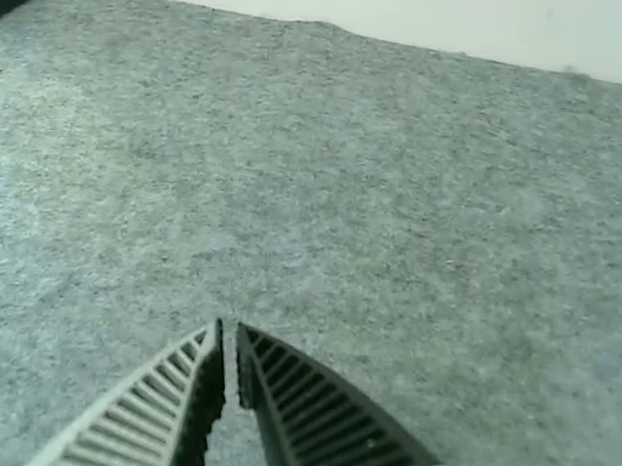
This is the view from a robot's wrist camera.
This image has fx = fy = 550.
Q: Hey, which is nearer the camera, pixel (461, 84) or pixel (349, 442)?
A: Pixel (349, 442)
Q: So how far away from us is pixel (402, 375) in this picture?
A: 214mm
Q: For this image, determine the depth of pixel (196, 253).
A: 238mm
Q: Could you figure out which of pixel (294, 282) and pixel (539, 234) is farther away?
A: Pixel (539, 234)
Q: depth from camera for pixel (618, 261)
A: 271mm
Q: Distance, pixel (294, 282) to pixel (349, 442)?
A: 150mm
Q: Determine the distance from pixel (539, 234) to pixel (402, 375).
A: 110mm
